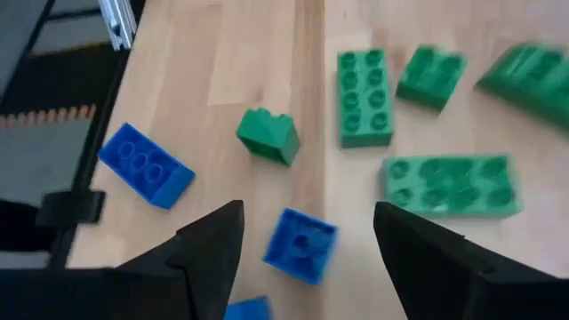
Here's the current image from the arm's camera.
(1) A guess about which side of the blue block at column 153, row 172 the green studded block at column 441, row 187 is on turned out incorrect. Which side was guessed, right or left?
Solution: Left
(2) If a reach ended at the green studded block at column 441, row 187 instead of the blue block at column 153, row 172, which way must the arm go to fix it, right or left?
Solution: Left
